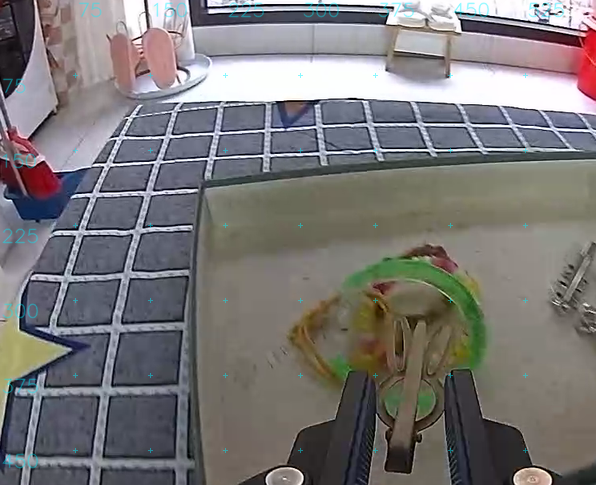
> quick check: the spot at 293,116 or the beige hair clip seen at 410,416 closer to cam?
The beige hair clip seen at 410,416
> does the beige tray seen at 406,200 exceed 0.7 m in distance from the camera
Nope
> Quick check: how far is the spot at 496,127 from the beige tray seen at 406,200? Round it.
Roughly 0.16 m
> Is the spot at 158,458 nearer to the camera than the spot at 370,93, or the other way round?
The spot at 158,458
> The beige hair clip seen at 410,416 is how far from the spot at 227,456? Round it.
Roughly 0.11 m
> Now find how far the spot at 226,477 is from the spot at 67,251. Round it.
Roughly 0.19 m
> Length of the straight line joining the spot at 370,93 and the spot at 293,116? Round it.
Roughly 1.33 m
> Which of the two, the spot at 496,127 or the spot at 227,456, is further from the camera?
The spot at 496,127
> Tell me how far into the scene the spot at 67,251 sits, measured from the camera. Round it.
Roughly 0.31 m
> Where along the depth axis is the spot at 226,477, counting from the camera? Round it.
Roughly 0.19 m
